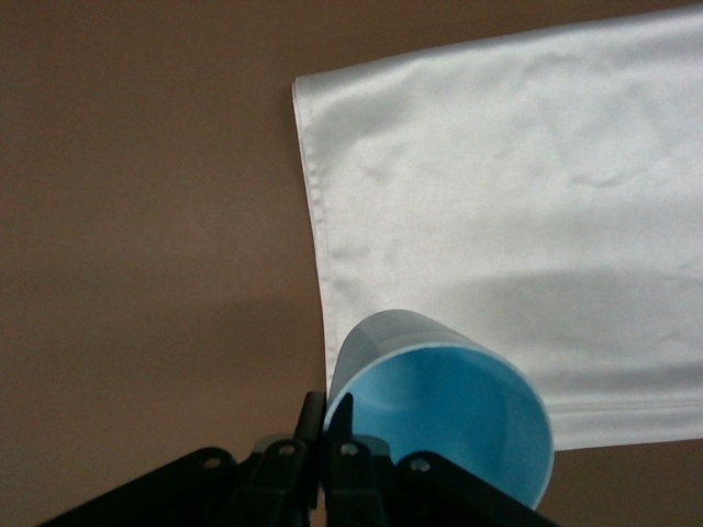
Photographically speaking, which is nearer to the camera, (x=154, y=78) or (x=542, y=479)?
(x=542, y=479)

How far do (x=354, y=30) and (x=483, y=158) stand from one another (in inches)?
6.28

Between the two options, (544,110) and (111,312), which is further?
(111,312)

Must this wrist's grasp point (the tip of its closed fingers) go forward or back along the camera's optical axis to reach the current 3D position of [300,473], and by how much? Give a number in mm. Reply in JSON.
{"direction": "back", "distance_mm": 56}

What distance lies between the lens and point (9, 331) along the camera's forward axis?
0.420 m

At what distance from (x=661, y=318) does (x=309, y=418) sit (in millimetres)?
356

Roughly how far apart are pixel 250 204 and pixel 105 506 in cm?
31.9

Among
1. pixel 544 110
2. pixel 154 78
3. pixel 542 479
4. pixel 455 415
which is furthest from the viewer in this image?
pixel 154 78

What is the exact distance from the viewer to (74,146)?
0.399 m

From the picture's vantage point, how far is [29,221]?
409 mm

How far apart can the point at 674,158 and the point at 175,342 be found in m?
0.472

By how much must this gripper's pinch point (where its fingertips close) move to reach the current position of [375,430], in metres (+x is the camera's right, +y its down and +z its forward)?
(0.020, 0.018, 0.046)

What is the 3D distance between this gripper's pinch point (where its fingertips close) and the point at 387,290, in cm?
22.5

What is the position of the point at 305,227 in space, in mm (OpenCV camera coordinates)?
(-44, -37, 387)

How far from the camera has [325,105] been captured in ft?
1.168

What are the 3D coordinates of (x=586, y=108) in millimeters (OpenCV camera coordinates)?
(194, -134, 354)

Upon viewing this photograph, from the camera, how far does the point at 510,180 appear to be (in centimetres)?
36.6

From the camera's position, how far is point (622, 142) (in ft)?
1.165

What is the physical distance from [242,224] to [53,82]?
224mm

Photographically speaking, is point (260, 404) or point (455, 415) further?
point (260, 404)

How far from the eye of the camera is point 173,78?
1.269 feet

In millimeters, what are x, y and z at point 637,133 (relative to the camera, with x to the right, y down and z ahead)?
(237, -113, 354)

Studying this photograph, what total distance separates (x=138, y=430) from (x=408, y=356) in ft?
1.073

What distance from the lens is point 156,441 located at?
0.416 meters

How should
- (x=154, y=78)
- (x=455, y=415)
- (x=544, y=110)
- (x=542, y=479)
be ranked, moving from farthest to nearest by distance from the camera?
(x=154, y=78) → (x=544, y=110) → (x=455, y=415) → (x=542, y=479)

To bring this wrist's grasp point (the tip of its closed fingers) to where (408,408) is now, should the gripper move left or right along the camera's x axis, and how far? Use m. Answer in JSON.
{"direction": "right", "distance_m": 0.038}

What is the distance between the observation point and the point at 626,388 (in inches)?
14.39
